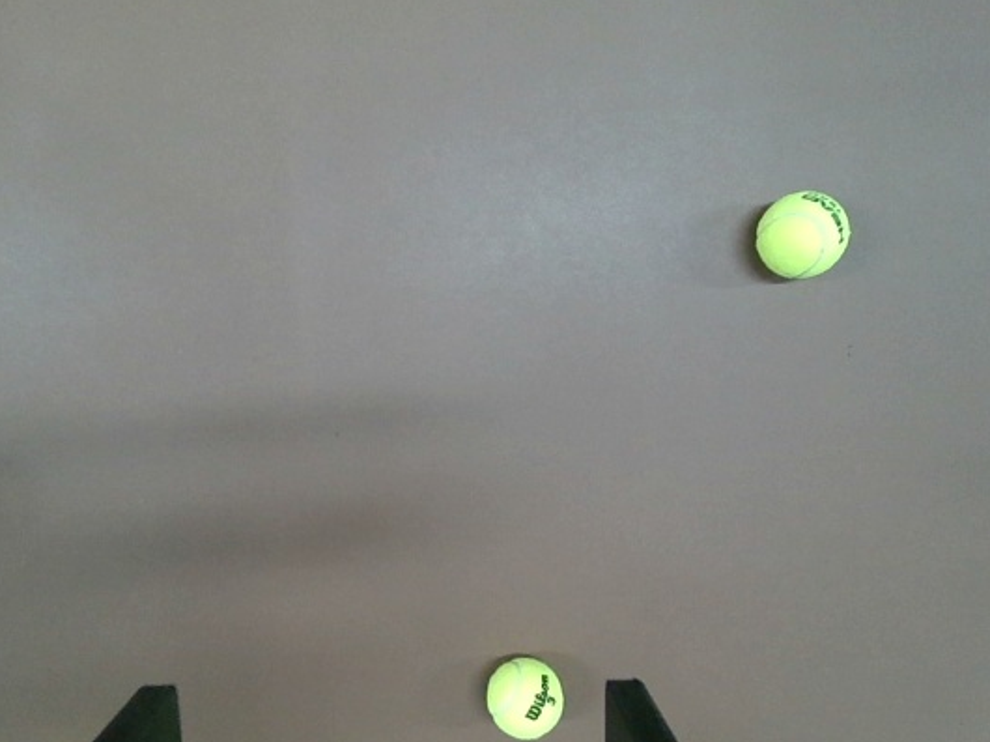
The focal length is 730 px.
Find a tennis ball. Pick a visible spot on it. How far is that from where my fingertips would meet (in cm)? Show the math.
Where the fingertips would meet: pixel (394, 692), depth ≈ 16.4 cm
Tennis ball: pixel (804, 230), depth ≈ 54.1 cm
Ahead = object depth - fingertip depth = 54.1 - 16.4 = 37.7 cm
Right of the fingertips ≈ 28.4 cm
Down from the fingertips ≈ -20.9 cm
Total distance = √(ahead² + right² + down²) = √(37.7² + 28.4² + (-20.9)²) = 51.6 cm
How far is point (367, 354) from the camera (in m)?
0.623
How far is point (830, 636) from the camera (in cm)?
66.2
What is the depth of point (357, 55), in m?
0.579
